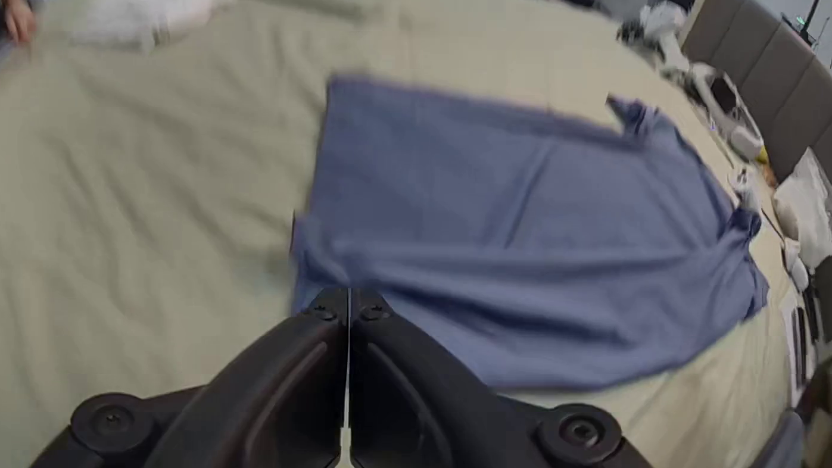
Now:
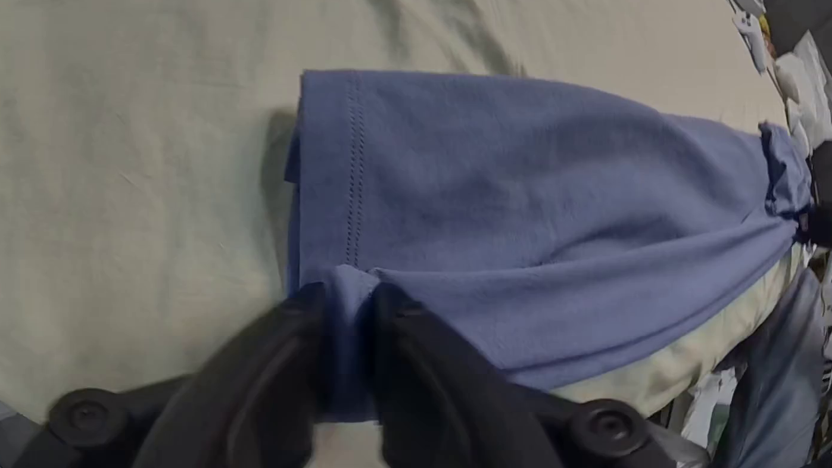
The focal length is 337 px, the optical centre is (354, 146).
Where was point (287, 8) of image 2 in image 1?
hidden
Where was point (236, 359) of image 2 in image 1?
on the gripper
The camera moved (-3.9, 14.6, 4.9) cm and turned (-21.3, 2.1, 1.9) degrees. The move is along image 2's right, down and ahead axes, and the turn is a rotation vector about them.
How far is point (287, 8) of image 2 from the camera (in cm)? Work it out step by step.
Same point in image 1: hidden, so can't triangulate
Depth by eye: about 16.6 cm
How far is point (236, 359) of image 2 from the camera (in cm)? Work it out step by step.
Same point in image 1: it moves with the camera, so can't triangulate
Depth by eye: about 6.4 cm
